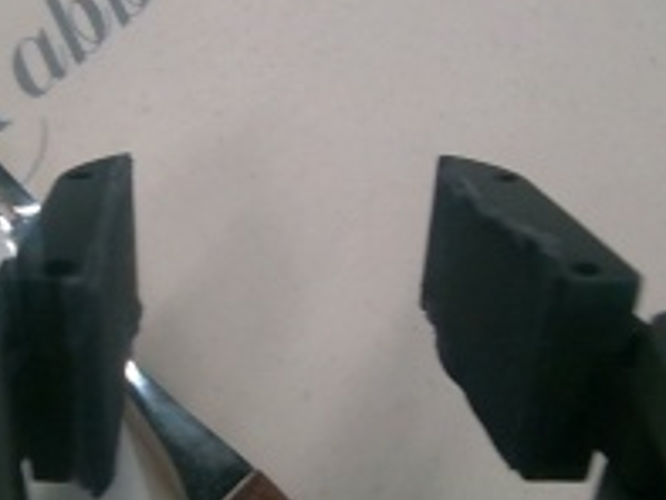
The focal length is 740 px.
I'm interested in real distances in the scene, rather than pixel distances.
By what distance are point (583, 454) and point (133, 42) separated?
121mm

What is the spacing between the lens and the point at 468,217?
0.103 m

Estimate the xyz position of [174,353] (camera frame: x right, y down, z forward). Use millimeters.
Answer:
(-31, 20, 138)

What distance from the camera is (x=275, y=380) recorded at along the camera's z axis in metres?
0.142

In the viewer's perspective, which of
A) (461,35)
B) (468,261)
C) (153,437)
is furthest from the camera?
(461,35)

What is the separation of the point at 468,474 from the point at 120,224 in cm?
8.9

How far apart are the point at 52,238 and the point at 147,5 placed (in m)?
0.093

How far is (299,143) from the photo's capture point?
0.160m

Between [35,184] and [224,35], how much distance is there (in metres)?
0.054

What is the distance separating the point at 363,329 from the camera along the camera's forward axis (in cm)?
15.0

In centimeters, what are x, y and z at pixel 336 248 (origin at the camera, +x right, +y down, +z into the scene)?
(0.0, 0.0, 15.4)

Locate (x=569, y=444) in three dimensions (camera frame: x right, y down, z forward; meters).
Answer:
(0.028, 0.023, 0.090)

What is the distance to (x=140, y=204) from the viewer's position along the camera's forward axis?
14.6 centimetres

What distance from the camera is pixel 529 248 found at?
8.9cm

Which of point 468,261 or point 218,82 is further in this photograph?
point 218,82

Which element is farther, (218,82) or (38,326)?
(218,82)

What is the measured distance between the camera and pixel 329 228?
15.6 centimetres

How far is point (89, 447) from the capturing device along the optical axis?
0.082m

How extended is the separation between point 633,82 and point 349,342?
0.096 m

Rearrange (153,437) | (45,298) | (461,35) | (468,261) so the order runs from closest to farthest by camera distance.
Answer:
1. (45,298)
2. (468,261)
3. (153,437)
4. (461,35)

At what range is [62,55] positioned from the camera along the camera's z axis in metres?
0.151

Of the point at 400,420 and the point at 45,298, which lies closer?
the point at 45,298

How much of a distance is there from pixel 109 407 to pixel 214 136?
0.083 meters
